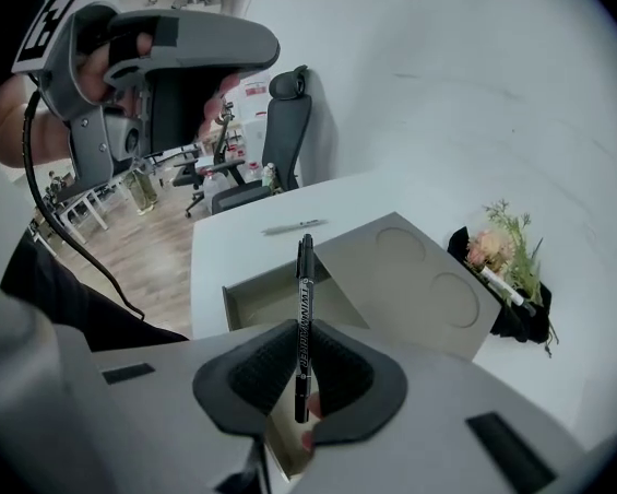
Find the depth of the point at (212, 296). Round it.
About 25 centimeters from the camera.
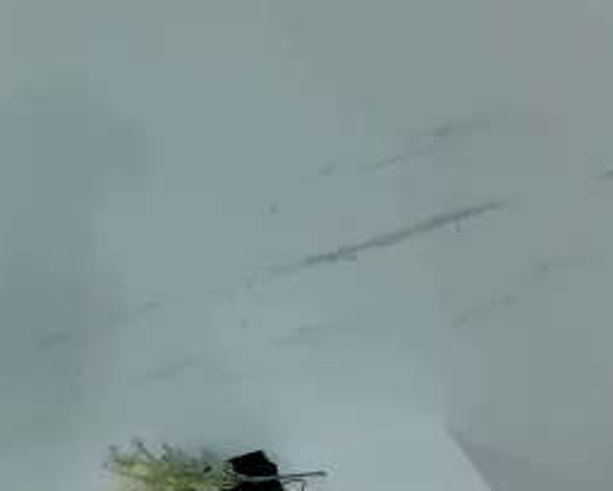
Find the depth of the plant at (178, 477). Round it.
About 44 centimeters from the camera.
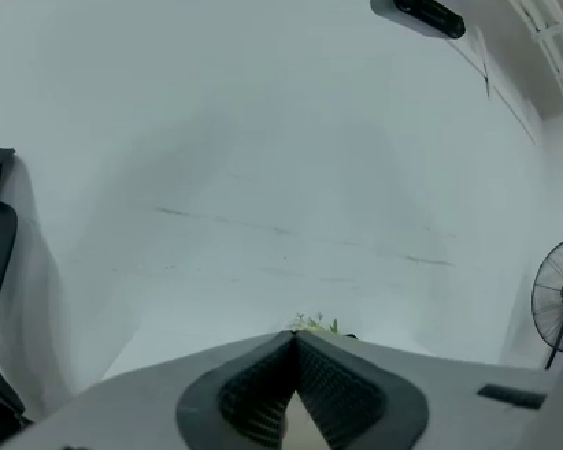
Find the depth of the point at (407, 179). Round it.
About 62 centimeters from the camera.
